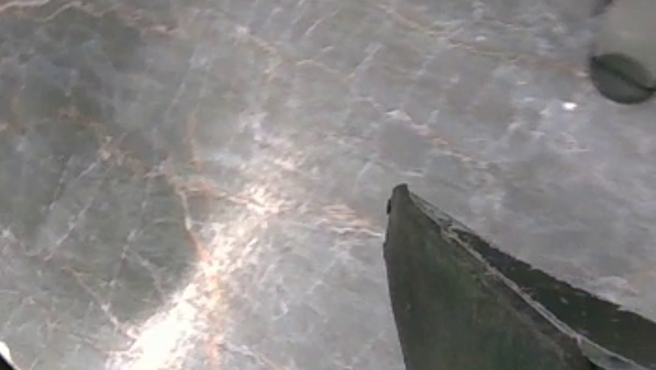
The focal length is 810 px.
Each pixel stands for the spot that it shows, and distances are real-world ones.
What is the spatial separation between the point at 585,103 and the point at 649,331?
19.4cm

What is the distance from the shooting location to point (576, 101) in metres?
0.277

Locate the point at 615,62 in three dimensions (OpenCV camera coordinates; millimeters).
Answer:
(88, -39, 267)

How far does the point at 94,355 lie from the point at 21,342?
3.3cm

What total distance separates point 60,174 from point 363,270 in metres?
0.127

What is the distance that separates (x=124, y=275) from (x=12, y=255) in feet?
0.169

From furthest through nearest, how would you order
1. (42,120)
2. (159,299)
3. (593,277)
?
(42,120), (159,299), (593,277)

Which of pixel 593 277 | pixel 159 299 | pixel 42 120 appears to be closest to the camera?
pixel 593 277

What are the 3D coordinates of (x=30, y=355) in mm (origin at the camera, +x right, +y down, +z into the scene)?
(-115, 66, 304)

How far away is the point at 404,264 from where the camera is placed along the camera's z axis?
0.140 meters

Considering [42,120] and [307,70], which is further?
[42,120]

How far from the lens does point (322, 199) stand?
0.950ft

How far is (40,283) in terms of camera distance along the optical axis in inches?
12.15

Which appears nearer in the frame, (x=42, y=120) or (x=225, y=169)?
(x=225, y=169)

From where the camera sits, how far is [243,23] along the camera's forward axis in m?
0.307

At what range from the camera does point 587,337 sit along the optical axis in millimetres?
88

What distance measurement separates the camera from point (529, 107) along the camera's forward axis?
0.280 metres

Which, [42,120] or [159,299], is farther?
[42,120]

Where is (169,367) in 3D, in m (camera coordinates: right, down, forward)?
(-0.058, 0.065, 0.292)

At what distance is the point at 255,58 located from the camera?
30.4 cm

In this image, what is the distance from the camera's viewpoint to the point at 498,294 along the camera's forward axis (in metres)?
0.101

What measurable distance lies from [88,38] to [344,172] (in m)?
0.123

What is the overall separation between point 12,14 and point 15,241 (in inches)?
3.96
